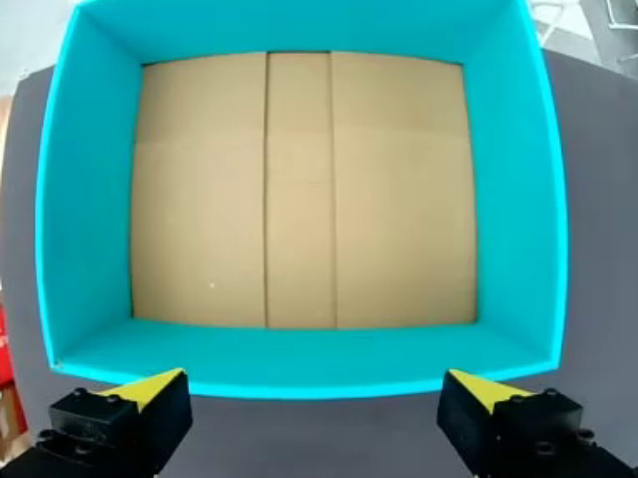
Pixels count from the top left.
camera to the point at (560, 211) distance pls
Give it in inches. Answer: 7.9 inches
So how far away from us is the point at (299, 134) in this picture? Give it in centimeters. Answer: 33.2 centimeters
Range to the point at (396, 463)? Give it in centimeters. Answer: 33.7 centimeters
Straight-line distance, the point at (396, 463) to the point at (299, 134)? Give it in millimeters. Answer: 372 millimeters
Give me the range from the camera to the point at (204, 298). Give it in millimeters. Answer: 330 millimeters
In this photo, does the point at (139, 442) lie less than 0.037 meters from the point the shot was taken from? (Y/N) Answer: N
